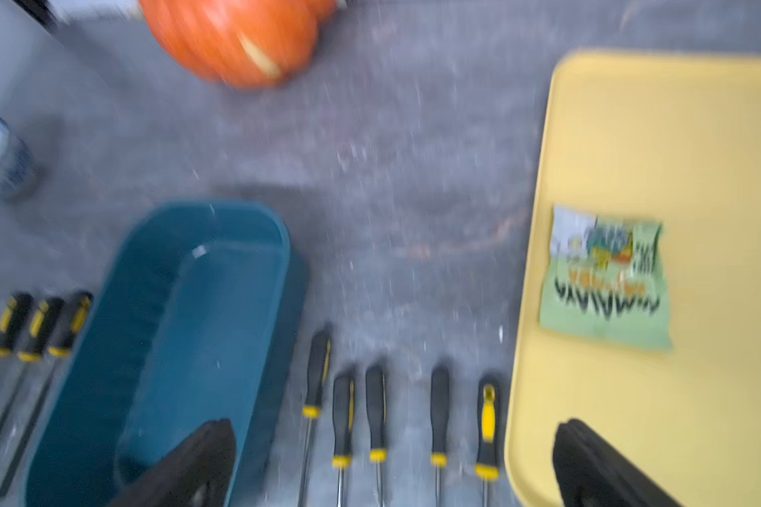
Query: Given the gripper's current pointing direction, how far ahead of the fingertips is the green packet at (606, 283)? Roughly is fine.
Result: Close to 17 cm.
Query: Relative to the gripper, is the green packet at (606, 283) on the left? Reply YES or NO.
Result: NO.
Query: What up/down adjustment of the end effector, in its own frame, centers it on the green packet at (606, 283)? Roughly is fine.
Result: You'd move 6 cm down.
